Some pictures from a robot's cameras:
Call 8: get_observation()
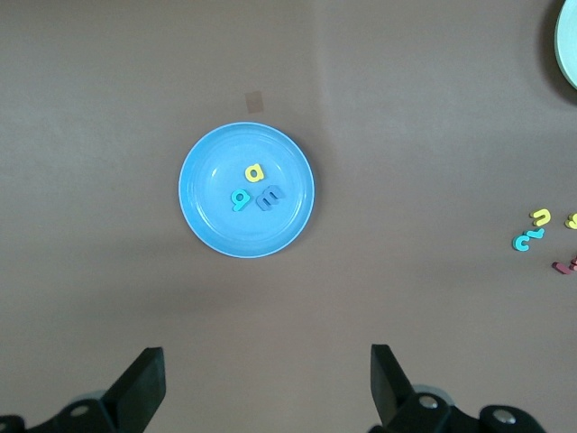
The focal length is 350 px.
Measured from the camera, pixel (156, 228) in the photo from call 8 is 541mm away.
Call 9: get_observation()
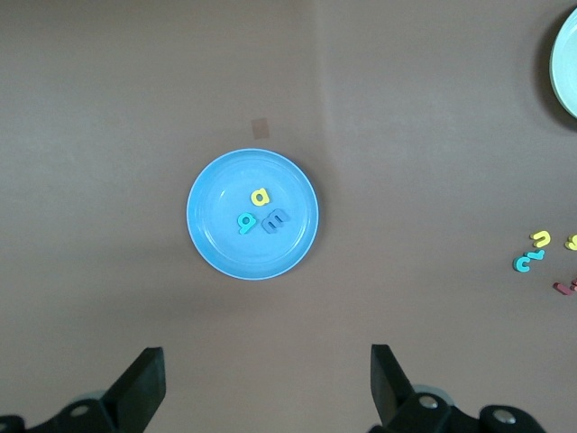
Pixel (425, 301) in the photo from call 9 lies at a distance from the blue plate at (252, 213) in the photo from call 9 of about 313mm.
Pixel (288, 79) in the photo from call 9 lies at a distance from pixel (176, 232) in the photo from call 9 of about 292mm.
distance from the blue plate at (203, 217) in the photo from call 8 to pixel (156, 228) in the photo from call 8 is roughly 78mm
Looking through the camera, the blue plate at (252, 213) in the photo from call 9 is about 542mm away.
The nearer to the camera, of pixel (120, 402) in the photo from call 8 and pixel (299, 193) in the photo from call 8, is pixel (120, 402) in the photo from call 8.
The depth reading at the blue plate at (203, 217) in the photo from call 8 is 531mm.
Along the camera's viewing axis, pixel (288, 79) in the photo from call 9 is 524mm out.
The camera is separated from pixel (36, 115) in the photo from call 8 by 516mm.
